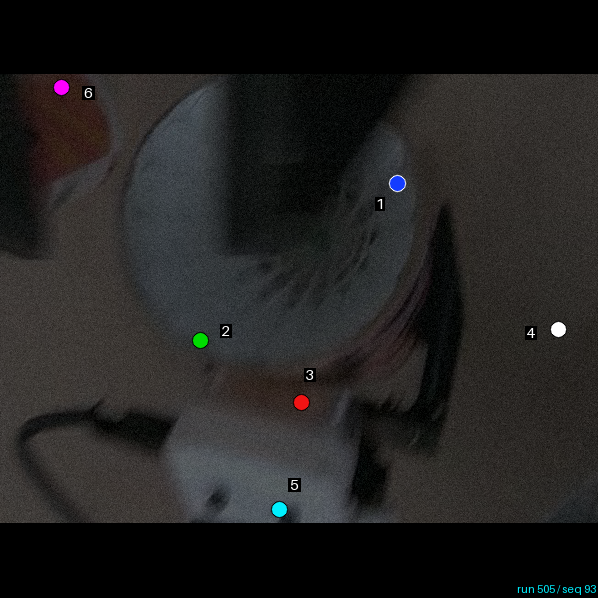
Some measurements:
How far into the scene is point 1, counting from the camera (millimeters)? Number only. 157
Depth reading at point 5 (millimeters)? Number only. 185
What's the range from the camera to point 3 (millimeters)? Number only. 181
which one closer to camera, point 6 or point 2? point 2
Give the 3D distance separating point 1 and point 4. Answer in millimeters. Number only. 152
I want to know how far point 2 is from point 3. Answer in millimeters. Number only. 38
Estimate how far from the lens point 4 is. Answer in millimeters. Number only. 283
